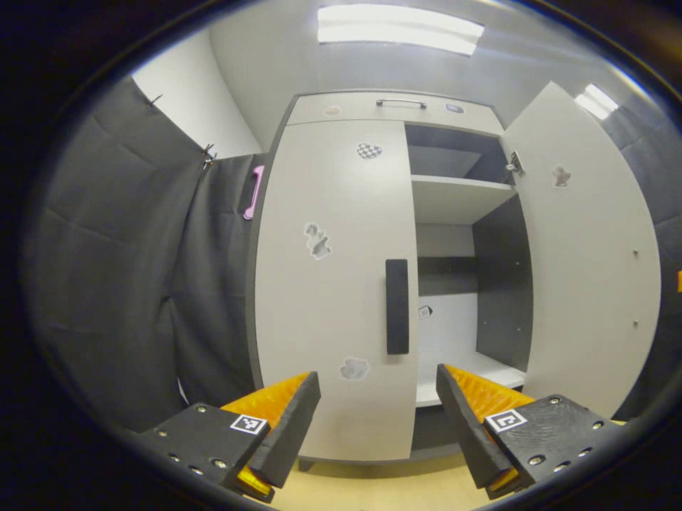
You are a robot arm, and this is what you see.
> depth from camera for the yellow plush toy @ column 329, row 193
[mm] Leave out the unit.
not found
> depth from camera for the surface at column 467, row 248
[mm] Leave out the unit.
621
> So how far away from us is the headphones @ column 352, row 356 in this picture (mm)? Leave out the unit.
can't see any headphones
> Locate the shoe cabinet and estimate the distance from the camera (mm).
column 391, row 107, 425 millimeters
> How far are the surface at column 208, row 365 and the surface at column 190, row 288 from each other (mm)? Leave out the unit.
395
